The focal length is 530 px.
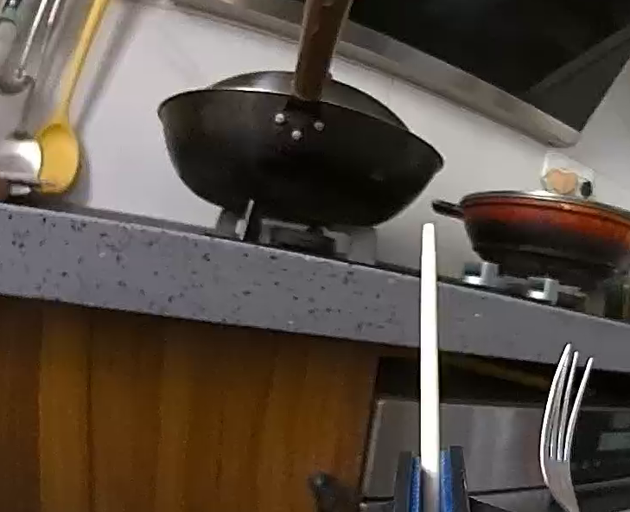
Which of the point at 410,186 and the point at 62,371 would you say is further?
the point at 410,186

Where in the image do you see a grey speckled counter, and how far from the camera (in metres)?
(88,259), 0.257 metres

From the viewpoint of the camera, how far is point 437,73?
0.975m

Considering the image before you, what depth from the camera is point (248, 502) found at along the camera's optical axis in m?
0.317

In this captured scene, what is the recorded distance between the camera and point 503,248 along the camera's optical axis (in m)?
0.774

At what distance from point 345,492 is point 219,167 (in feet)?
1.197

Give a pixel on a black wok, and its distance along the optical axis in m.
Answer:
[295, 147], 0.522 m

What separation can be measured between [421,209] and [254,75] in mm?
537

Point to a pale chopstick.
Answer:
(429, 355)

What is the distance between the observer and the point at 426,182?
0.652 m

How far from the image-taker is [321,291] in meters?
0.304

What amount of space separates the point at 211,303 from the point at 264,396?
0.253ft

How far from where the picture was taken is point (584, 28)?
0.934 metres

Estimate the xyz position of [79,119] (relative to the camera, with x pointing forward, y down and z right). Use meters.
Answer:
(0.792, -0.228, -0.389)

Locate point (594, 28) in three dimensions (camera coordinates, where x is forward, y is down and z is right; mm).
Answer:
(933, -501, 546)

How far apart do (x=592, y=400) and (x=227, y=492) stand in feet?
1.214

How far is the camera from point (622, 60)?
97.7cm

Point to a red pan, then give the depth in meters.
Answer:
[555,225], 0.696 meters

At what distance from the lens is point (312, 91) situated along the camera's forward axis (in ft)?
1.489

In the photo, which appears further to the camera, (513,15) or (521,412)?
(513,15)

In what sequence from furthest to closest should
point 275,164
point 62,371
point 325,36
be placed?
point 275,164 → point 325,36 → point 62,371
